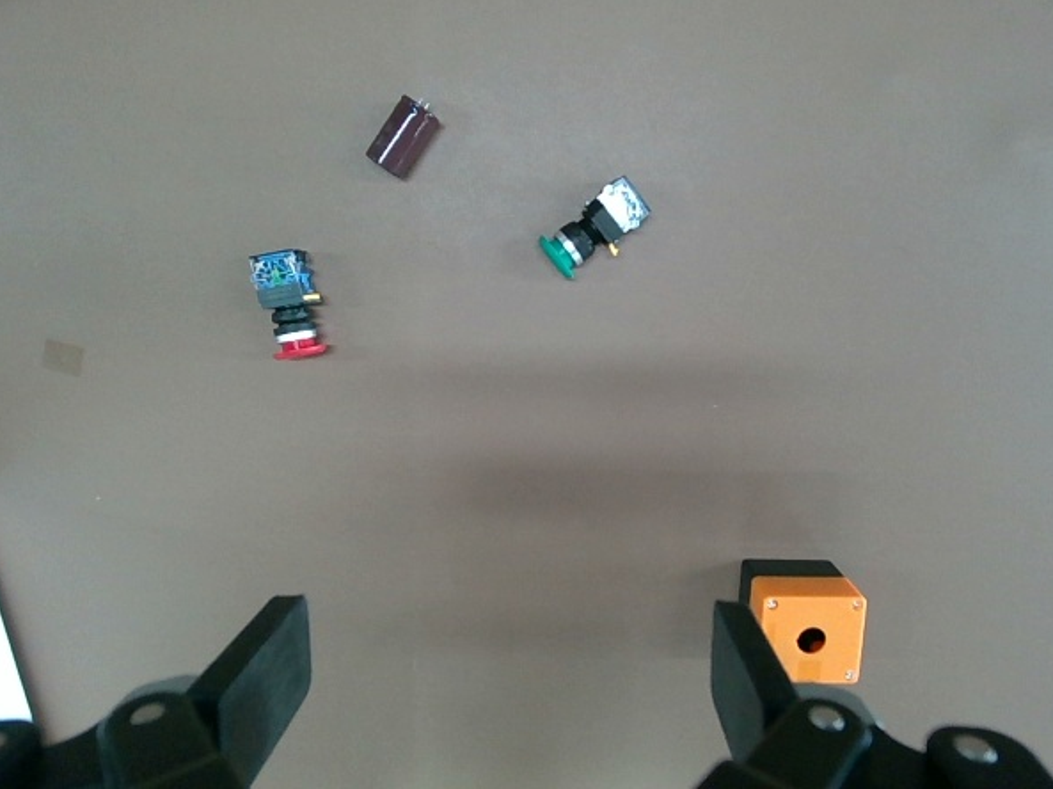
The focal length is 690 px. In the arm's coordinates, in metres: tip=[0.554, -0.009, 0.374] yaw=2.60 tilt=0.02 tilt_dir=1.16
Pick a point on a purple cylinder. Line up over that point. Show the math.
Purple cylinder: at (409, 130)
Where the gripper would land: (542, 376)
Gap right in the image: about -0.091 m
Gap up in the image: about 0.180 m
Image right, in the arm's axes = (cos(yaw), sin(yaw)) = (cos(2.60), sin(2.60)) = (-0.857, 0.516)
Image up, in the arm's axes = (-sin(yaw), cos(yaw)) = (-0.516, -0.857)
Move = gap right * image right + gap up * image up = -0.091 * (-0.857, 0.516) + 0.180 * (-0.516, -0.857) = (-0.015, -0.201) m
Goal = tip + move = (0.554, -0.009) + (-0.015, -0.201) = (0.539, -0.210) m
Distance to move = sqrt((-0.015)^2 + (-0.201)^2) = 0.202 m
Already lined up (within 0.02 m)? 0.202 >= 0.02, so no
